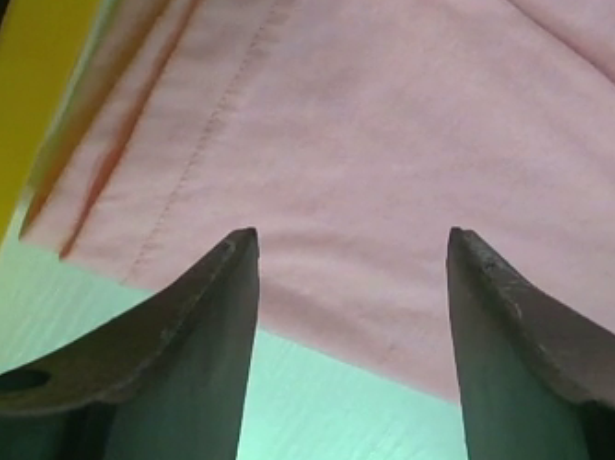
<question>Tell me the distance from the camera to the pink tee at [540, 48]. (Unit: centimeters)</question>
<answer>19.3 cm.</answer>
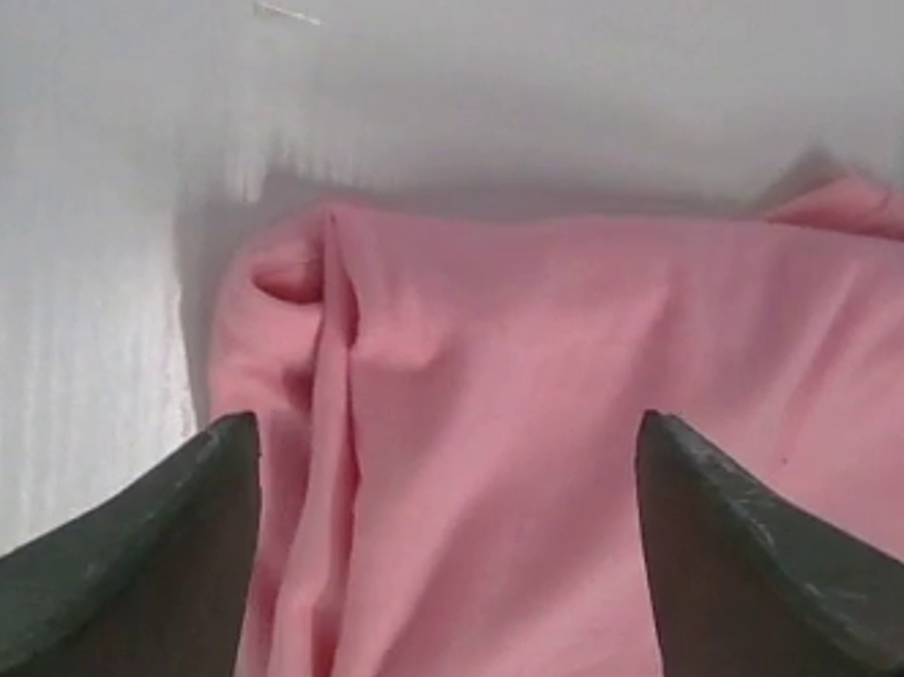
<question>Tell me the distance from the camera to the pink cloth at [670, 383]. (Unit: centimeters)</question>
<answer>23.2 cm.</answer>
